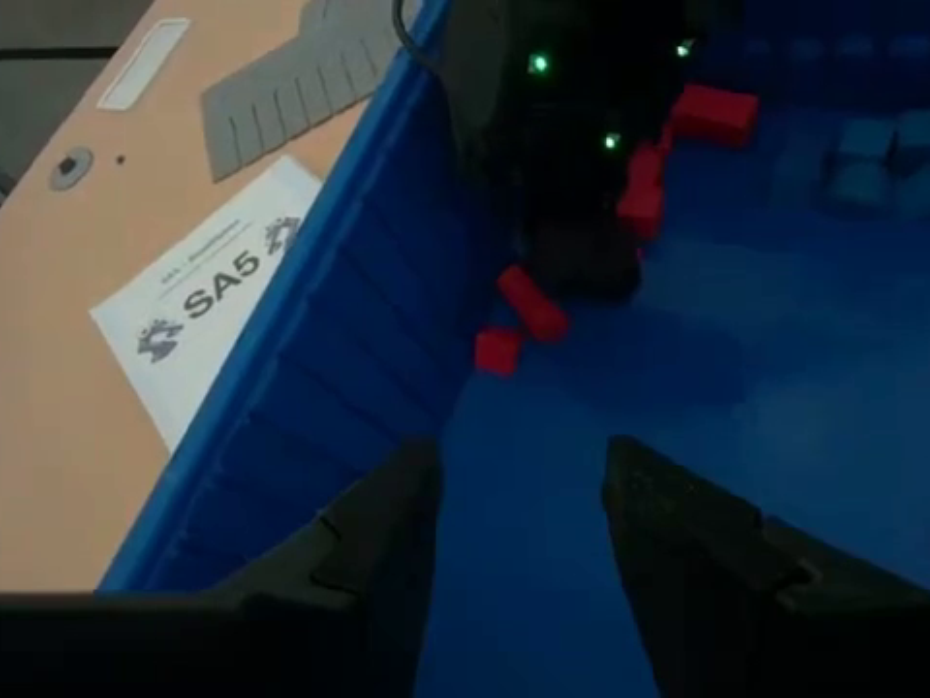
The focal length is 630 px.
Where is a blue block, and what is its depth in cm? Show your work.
Pixel: (861, 187)
Edges: (860, 161), (860, 214)
Span in the image = 214 - 161 = 53 px
Actual span ~ 3.6 cm
Depth = focal length * actual span / span in the image = 630 * 3.6 / 53 = 42.8 cm
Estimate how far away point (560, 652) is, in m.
0.376
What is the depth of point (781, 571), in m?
0.061
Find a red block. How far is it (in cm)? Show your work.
Pixel: (713, 115)
Edges: (709, 140), (719, 90)
Span in the image = sqrt((719 - 709)**2 + (140 - 90)**2) = 51 px
Actual span ~ 3.7 cm
Depth = focal length * actual span / span in the image = 630 * 3.7 / 51 = 45.7 cm
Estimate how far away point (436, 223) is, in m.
0.398
